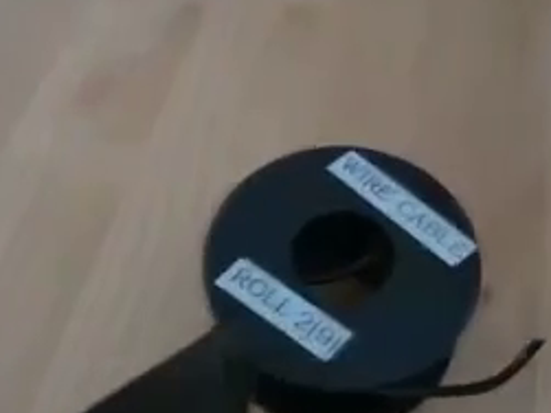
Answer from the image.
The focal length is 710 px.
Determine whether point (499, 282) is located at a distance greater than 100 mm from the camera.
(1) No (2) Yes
(2)
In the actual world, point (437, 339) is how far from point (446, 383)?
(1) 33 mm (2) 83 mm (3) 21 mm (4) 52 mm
(1)
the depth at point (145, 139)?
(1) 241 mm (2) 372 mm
(1)
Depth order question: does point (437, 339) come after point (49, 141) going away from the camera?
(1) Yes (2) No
(2)
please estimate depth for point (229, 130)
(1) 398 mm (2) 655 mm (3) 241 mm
(3)
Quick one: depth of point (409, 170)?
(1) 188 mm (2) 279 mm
(1)
